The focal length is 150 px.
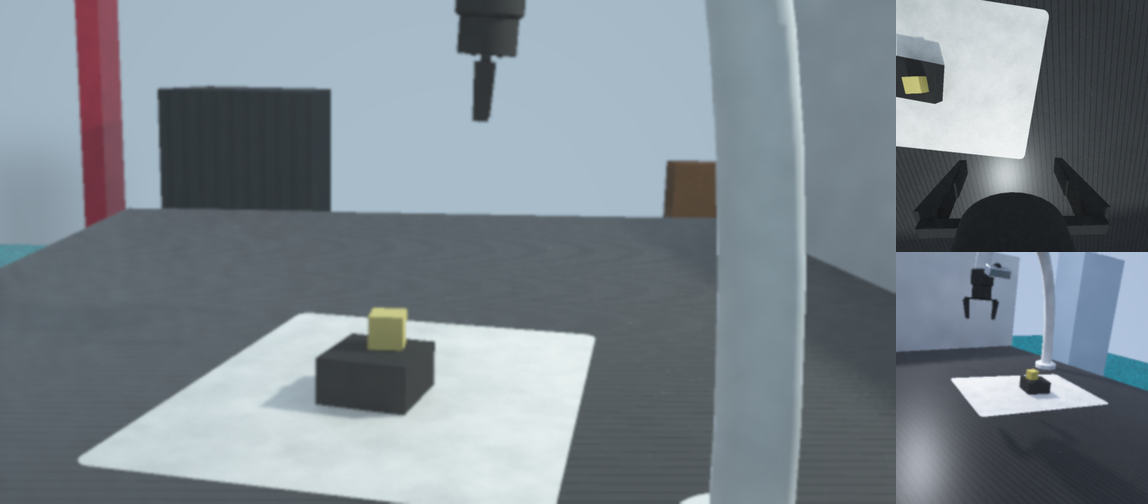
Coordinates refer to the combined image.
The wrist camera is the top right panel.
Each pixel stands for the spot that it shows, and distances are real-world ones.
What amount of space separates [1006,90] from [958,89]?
106 mm

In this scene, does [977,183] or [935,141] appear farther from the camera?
[977,183]

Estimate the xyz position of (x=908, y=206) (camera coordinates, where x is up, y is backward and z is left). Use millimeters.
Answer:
(-228, -407, 324)

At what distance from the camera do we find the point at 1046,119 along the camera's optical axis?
366 mm

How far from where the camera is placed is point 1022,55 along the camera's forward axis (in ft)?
1.043

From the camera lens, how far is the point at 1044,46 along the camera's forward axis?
31.7 centimetres

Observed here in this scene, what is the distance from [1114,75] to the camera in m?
0.350

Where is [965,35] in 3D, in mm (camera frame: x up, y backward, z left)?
(181, -295, 113)

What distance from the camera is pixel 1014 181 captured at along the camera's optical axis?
41.2 cm

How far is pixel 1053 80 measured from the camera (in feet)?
1.115

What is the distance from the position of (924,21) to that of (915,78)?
0.126m

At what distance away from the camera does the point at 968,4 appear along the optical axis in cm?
28.0

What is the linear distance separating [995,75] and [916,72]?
0.152 m

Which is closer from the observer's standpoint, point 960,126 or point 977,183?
point 960,126

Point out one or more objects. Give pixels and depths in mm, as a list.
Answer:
- cube [915, 84]: 251 mm
- box [918, 70]: 269 mm

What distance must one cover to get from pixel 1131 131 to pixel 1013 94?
0.304 meters

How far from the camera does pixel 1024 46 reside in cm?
31.3
